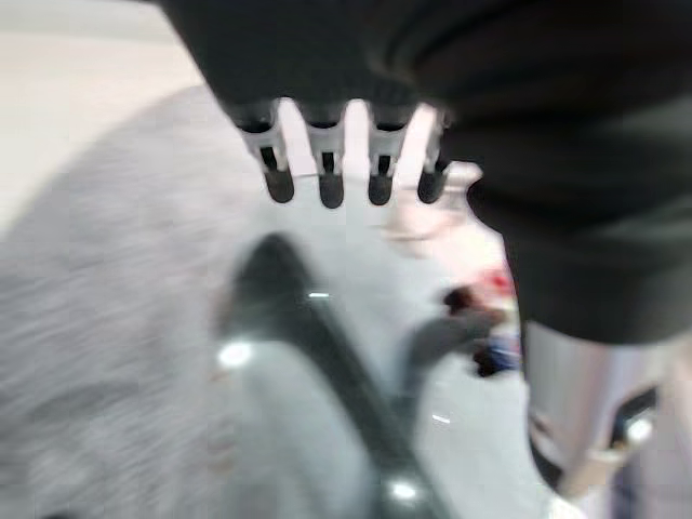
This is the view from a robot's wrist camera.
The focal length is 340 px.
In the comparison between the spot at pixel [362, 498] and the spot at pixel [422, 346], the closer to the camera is the spot at pixel [362, 498].
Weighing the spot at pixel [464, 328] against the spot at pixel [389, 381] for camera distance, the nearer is the spot at pixel [389, 381].
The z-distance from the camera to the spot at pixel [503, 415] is 23.6in.
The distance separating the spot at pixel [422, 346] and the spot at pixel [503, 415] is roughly 8.4in.
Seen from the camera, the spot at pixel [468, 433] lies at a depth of 20.7in.
